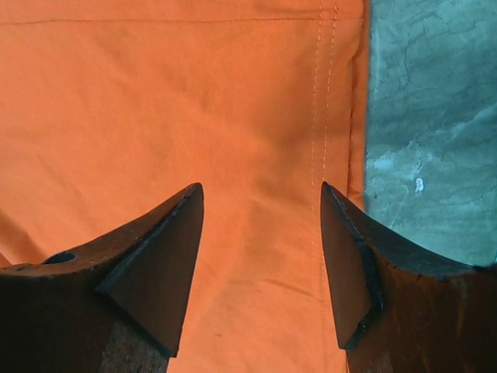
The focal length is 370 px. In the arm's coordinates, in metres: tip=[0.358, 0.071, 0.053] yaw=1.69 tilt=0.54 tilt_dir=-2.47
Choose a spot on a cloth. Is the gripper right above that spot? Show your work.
Cloth: pixel (132, 79)
Where the gripper would land: (287, 152)
Gap right in the image: about -0.086 m
Gap up in the image: about 0.032 m
Image right, in the arm's axes = (cos(yaw), sin(yaw)) = (cos(1.69), sin(1.69)) = (-0.119, 0.993)
Image up, in the arm's axes = (-sin(yaw), cos(yaw)) = (-0.993, -0.119)
Move = gap right * image right + gap up * image up = -0.086 * (-0.119, 0.993) + 0.032 * (-0.993, -0.119) = (-0.022, -0.089) m
Goal = tip + move = (0.358, 0.071) + (-0.022, -0.089) = (0.336, -0.018) m
Length of the move = sqrt((-0.022)^2 + (-0.089)^2) = 0.092 m
Lined up (within 0.02 m)? 0.092 >= 0.02, so no
